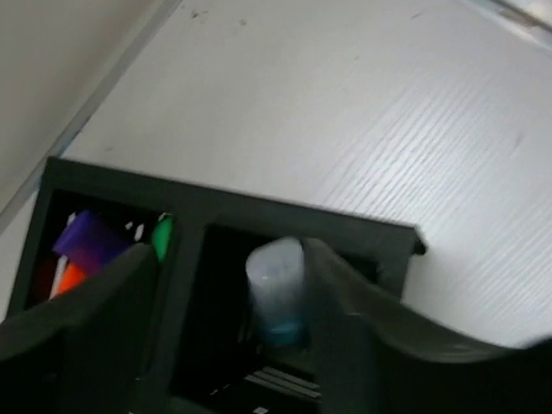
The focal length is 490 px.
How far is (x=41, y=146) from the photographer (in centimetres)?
42.5

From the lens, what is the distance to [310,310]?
12.5cm

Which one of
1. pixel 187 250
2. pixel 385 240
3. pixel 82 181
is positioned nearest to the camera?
pixel 385 240

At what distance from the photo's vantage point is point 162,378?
0.21 meters

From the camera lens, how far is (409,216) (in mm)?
315

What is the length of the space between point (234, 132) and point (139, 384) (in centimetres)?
20.3

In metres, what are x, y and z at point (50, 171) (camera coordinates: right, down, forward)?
(-0.117, -0.019, 0.245)

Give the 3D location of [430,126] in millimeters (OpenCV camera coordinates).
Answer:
(98, -52, 319)

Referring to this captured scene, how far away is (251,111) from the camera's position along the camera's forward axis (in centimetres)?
36.0

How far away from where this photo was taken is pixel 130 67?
40.4 cm

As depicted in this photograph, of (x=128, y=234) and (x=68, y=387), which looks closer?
(x=68, y=387)

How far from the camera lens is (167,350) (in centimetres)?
21.1

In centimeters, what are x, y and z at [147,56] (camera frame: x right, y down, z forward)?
(-10.7, -12.7, 39.9)

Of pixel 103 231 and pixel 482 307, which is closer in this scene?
pixel 103 231

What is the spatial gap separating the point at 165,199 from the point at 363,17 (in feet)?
0.69

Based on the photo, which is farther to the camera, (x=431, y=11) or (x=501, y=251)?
(x=431, y=11)

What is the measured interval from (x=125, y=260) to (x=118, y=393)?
0.03m

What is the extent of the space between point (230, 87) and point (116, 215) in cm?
16.0

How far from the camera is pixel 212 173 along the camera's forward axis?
1.193 ft

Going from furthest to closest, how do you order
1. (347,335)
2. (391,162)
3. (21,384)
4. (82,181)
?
(391,162) > (82,181) > (347,335) > (21,384)

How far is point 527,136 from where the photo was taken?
30.0cm

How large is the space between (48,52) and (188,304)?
268 millimetres
